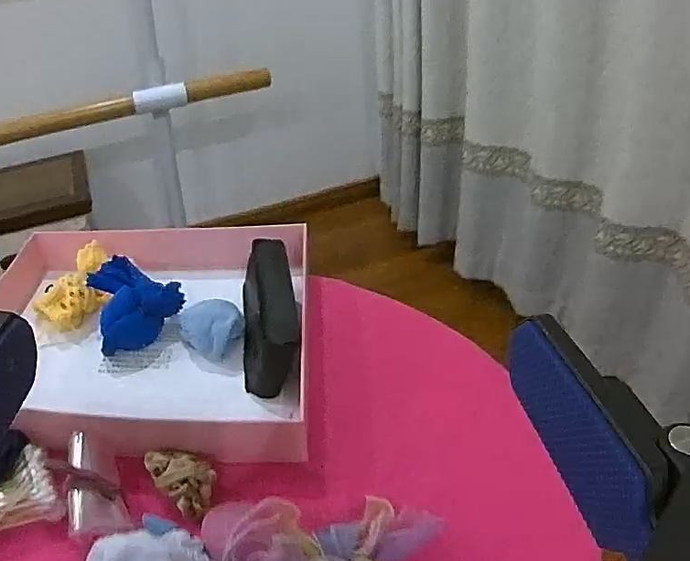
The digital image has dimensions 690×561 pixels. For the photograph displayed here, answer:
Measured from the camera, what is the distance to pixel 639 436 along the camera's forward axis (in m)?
0.079

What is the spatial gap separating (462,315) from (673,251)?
2.373 feet

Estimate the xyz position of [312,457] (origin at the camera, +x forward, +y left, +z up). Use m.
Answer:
(0.410, 0.021, -0.133)

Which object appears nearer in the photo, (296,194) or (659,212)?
(659,212)

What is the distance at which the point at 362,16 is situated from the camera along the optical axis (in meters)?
1.892

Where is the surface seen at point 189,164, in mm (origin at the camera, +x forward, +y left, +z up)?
(1885, 539, 398)

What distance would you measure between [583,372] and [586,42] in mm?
1201

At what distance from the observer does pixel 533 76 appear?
126.4 cm

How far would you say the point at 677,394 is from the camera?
1.119m

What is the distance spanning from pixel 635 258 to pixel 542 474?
92.3 centimetres

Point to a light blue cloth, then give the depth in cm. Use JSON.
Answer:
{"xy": [212, 326], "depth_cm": 47.2}

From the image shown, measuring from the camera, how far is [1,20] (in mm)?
1277

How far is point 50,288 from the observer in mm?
492

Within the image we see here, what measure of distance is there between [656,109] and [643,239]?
292 millimetres

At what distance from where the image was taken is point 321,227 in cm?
209.4

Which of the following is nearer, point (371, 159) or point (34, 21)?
point (34, 21)

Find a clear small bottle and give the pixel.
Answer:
[84,493]

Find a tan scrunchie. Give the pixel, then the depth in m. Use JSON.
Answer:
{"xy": [182, 477], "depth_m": 0.356}

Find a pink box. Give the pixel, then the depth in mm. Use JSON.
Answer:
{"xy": [185, 425], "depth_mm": 372}

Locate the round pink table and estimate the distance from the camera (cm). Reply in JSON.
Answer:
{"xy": [423, 393], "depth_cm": 45.9}

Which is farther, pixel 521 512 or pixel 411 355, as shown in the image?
pixel 411 355

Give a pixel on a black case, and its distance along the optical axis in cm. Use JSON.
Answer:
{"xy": [272, 315], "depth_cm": 45.1}

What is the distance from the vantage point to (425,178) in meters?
1.749
